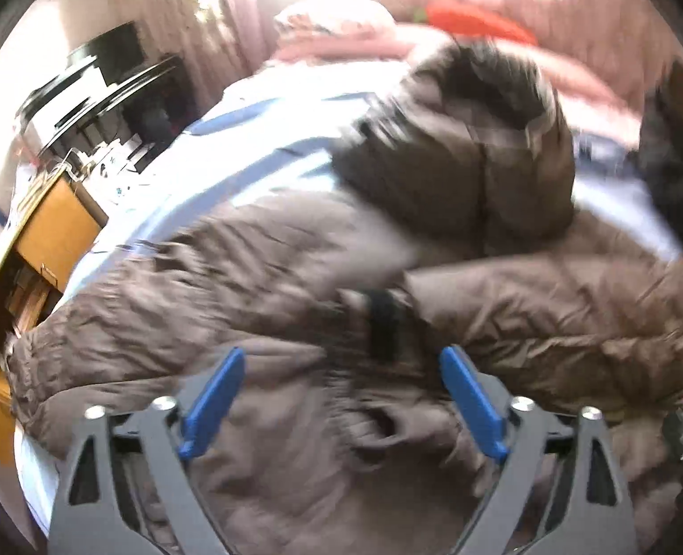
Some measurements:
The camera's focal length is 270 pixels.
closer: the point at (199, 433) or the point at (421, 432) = The point at (199, 433)
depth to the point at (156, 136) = 121 centimetres
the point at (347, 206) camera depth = 25 centimetres
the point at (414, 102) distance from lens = 26 centimetres
